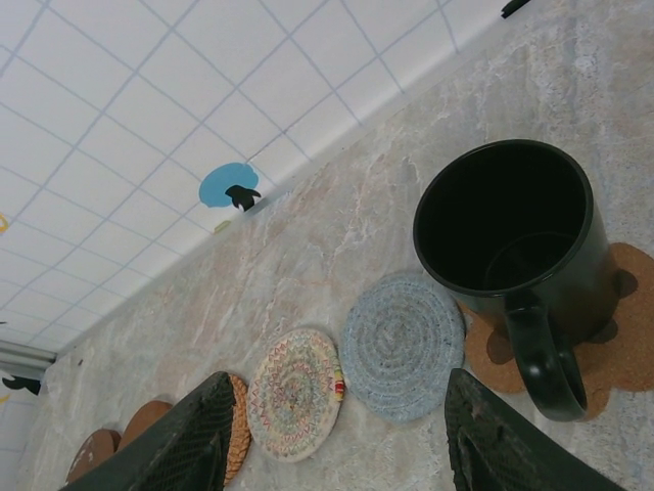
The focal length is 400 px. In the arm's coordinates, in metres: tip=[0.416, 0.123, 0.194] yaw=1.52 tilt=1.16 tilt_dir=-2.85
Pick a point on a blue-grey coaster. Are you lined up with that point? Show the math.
Blue-grey coaster: pixel (403, 335)
Where the gripper would land if it went straight down: (543, 455)
Gap right in the image ≈ -0.075 m
Gap up in the image ≈ 0.085 m
Image right, in the arm's axes = (cos(yaw), sin(yaw)) = (cos(1.52), sin(1.52)) = (0.051, 0.999)
Image up, in the arm's axes = (-sin(yaw), cos(yaw)) = (-0.999, 0.051)
Move = gap right × image right + gap up × image up = -0.075 × (0.051, 0.999) + 0.085 × (-0.999, 0.051) = (-0.089, -0.071) m
Target = tip + move = (0.416, 0.123) + (-0.089, -0.071) = (0.327, 0.052) m
Distance to move = √((-0.089)² + (-0.071)²) = 0.114 m
Lined up (within 0.02 m)? 0.114 ≥ 0.02, so no
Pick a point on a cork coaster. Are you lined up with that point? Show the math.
Cork coaster: pixel (616, 358)
Where the gripper would land if it went straight down: (543, 455)
Gap right in the image ≈ 0.048 m
Gap up in the image ≈ 0.042 m
Image right, in the arm's axes = (cos(yaw), sin(yaw)) = (cos(1.52), sin(1.52)) = (0.051, 0.999)
Image up, in the arm's axes = (-sin(yaw), cos(yaw)) = (-0.999, 0.051)
Move = gap right × image right + gap up × image up = 0.048 × (0.051, 0.999) + 0.042 × (-0.999, 0.051) = (-0.040, 0.050) m
Target = tip + move = (0.416, 0.123) + (-0.040, 0.050) = (0.376, 0.173) m
Distance to move = √((-0.040)² + 0.050²) = 0.064 m
Lined up (within 0.02 m)? 0.064 ≥ 0.02, so no
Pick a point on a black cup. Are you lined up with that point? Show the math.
Black cup: pixel (509, 235)
Where the gripper would land if it went straight down: (543, 455)
Gap right in the image ≈ 0.018 m (measured in the arm's xy plane; from this camera angle, the point appears left of the landing spot)
Gap up in the image ≈ 0.125 m
Image right, in the arm's axes = (cos(yaw), sin(yaw)) = (cos(1.52), sin(1.52)) = (0.051, 0.999)
Image up, in the arm's axes = (-sin(yaw), cos(yaw)) = (-0.999, 0.051)
Move = gap right × image right + gap up × image up = 0.018 × (0.051, 0.999) + 0.125 × (-0.999, 0.051) = (-0.124, 0.024) m
Target = tip + move = (0.416, 0.123) + (-0.124, 0.024) = (0.292, 0.147) m
Distance to move = √((-0.124)² + 0.024²) = 0.126 m
Lined up (within 0.02 m)? 0.126 ≥ 0.02, so no
